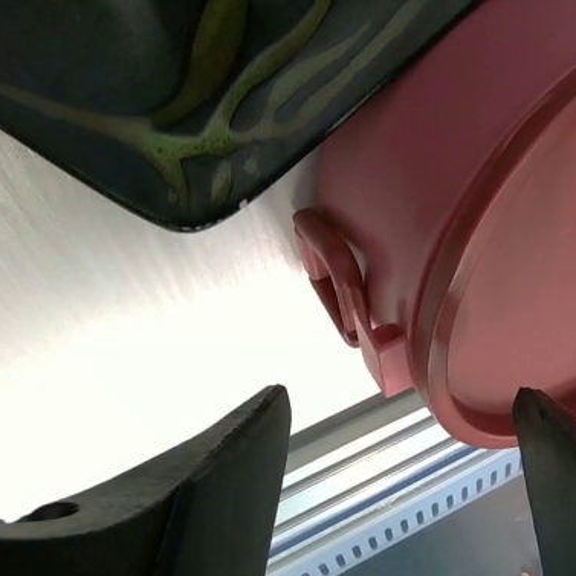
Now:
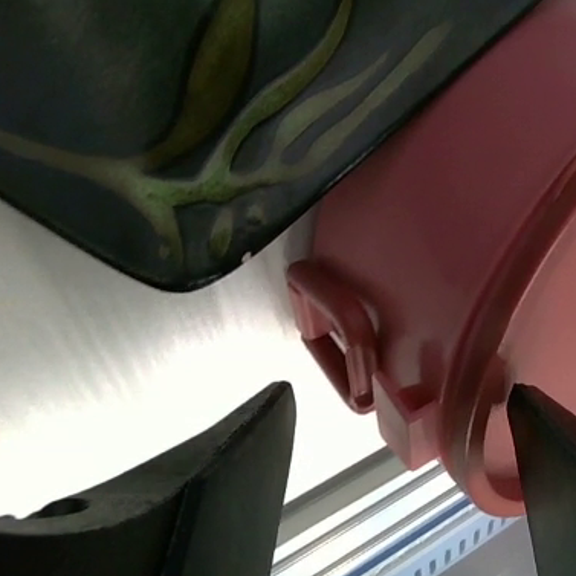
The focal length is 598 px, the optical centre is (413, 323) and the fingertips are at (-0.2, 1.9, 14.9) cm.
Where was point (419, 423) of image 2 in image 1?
[387, 353]
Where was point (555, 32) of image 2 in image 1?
out of view
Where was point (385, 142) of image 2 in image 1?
[371, 103]
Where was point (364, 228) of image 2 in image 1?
[351, 180]
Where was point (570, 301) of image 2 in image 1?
[538, 252]
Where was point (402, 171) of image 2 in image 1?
[382, 130]
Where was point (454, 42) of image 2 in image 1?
[431, 10]
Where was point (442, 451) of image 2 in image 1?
[416, 383]
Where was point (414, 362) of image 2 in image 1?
[394, 302]
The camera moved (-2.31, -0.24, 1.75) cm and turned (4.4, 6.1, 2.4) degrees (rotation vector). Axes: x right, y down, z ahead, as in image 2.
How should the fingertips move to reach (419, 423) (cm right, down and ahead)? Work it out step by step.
In image 1: (387, 353)
Lens distortion: small
Corrected for the turn = (387, 353) rotated by (-4.4, -6.1, -2.4) degrees = (325, 402)
Parallax in x = 325 - 419 = -94 px
Pixels from centre = 325 - 413 = -88 px
Depth = (focal length * move right - pixels from centre * move ahead) / parallax = (598 * (-2.31) - (-88) * 1.75) / (-94) = (-1381.38 - (-154)) / (-94) = -1227.38 / (-94) = 13.1 cm
Right of the camera = (x - centre x) * depth / focal length = (419 - 413) * 13.1 / 598 = 0.1 cm
Down from the camera = (y - centre y) * depth / focal length = (423 - 323) * 13.1 / 598 = 2.2 cm
Offset = (right, down, depth) - fingertips = (0.1, 2.2, 13.1) - (-0.2, 1.9, 14.9) = (0.3, 0.3, -1.8) cm
Would closing now pinch that exact spot? maybe
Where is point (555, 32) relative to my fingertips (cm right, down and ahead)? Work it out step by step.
In image 1: out of view, so can't triangulate
Depth ≈ 13.2 cm
Right of the camera = (x - centre x) * depth / focal length = (555 - 413) * 13.2 / 598 = 3.1 cm
Down from the camera = (y - centre y) * depth / focal length = (32 - 323) * 13.2 / 598 = -6.4 cm
Offset = (right, down, depth) - fingertips = (3.1, -6.4, 13.2) - (-0.2, 1.9, 14.9) = (3.3, -8.3, -1.7) cm
Would closing now pinch that exact spot? no
